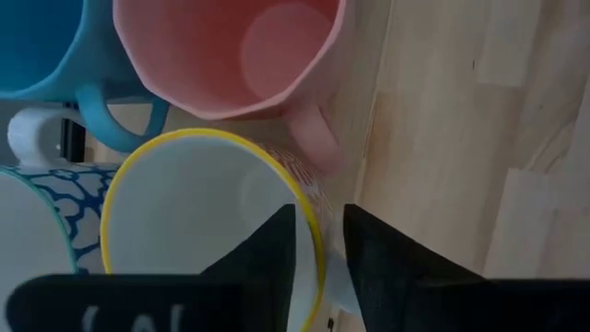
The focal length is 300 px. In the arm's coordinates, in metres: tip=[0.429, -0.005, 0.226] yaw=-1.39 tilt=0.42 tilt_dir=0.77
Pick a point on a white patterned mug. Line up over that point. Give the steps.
White patterned mug: at (52, 189)
Where the gripper would land: (357, 185)
Gap right in the image ≈ -0.110 m
Gap up in the image ≈ 0.011 m
Image right, in the arm's axes = (cos(yaw), sin(yaw)) = (cos(-1.39), sin(-1.39)) = (0.180, -0.984)
Image up, in the arm's axes = (-sin(yaw), cos(yaw)) = (0.984, 0.180)
Move = gap right × image right + gap up × image up = -0.110 × (0.180, -0.984) + 0.011 × (0.984, 0.180) = (-0.009, 0.110) m
Target = tip + move = (0.429, -0.005) + (-0.009, 0.110) = (0.420, 0.105) m
Length of the move = √((-0.009)² + 0.110²) = 0.110 m
Lined up before moving (within 0.02 m)? 0.110 ≥ 0.02, so no
